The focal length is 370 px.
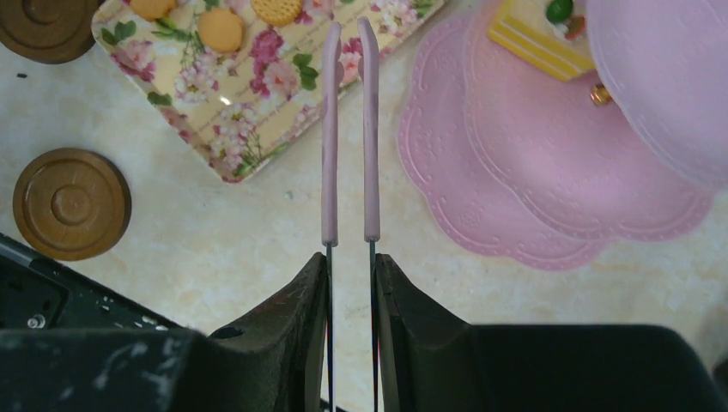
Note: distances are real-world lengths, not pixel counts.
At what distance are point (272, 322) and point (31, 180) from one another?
1.352 ft

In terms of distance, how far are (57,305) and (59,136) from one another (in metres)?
0.166

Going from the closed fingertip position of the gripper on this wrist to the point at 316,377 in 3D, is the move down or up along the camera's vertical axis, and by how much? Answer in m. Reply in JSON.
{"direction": "down", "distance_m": 0.028}

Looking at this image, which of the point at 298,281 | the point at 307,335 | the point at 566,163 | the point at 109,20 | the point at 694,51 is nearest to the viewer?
the point at 307,335

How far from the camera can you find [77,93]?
36.2cm

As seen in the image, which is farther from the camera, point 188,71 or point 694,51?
point 188,71

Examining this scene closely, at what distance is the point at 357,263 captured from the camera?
0.362 metres

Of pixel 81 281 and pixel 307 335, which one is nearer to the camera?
pixel 307 335

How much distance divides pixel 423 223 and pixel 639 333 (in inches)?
12.89

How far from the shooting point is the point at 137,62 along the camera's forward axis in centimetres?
35.8

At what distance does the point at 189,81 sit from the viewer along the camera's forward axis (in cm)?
35.7

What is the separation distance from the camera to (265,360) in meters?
0.047

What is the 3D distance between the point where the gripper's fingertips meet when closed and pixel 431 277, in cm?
22.8

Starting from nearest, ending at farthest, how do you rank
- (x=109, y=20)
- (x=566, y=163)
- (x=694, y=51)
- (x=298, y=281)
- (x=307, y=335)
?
(x=307, y=335), (x=298, y=281), (x=694, y=51), (x=566, y=163), (x=109, y=20)

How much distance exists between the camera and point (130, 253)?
1.199 feet

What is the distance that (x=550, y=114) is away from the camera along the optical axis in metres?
0.248

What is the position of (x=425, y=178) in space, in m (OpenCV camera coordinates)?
(0.057, -0.029, 0.350)

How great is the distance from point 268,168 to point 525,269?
0.268 m

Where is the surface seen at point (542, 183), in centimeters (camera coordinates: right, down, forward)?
(11.8, -1.7, 24.5)

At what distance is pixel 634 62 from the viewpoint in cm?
14.7

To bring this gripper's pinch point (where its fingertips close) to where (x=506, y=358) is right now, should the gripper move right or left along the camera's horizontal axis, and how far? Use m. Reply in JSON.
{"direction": "right", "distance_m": 0.017}

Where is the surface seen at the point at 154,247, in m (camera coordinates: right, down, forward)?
(-0.207, 0.039, 0.365)

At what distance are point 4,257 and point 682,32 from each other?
0.542 meters

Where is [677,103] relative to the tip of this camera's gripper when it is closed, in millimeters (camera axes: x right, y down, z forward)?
(133, -64, 1)

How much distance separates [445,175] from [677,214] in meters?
0.175

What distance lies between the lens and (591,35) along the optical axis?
14.3 centimetres

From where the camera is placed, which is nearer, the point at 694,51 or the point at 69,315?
the point at 694,51
